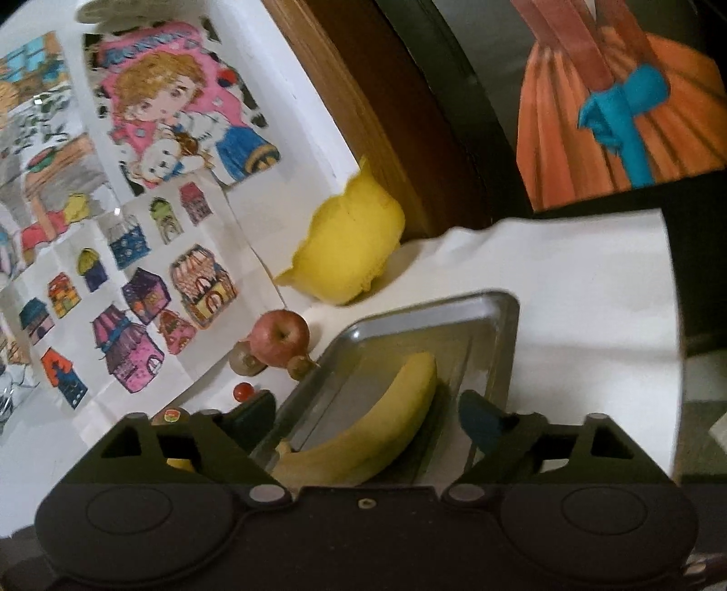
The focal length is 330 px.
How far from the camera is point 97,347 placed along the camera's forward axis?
1.096ft

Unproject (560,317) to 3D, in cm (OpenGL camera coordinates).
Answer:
(15.6, -0.3, -24.2)

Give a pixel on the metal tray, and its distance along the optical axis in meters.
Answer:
(505,346), 0.228 meters

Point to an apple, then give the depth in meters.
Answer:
(281, 337), 0.383 meters

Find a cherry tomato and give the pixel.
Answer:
[243,391]

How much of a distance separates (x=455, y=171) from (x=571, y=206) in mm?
274

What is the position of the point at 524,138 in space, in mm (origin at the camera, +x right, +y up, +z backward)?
(325, 360, -580)

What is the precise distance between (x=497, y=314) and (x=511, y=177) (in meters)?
0.51

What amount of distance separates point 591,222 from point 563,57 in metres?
0.42

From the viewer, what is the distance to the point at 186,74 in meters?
0.40

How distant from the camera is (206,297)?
1.442 ft

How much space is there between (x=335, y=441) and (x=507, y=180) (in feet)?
2.18

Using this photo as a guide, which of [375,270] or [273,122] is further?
[273,122]

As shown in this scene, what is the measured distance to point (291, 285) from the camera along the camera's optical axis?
1.483 feet

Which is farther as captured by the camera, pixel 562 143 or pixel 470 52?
pixel 562 143

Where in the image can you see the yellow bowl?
(350, 246)

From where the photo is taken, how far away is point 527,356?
0.741 feet

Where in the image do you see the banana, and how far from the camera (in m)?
[377, 432], 0.201 m

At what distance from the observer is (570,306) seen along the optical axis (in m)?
0.24

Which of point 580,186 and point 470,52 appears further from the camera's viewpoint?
point 580,186

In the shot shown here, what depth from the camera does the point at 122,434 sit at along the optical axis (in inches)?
2.71

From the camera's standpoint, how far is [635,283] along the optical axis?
0.718ft
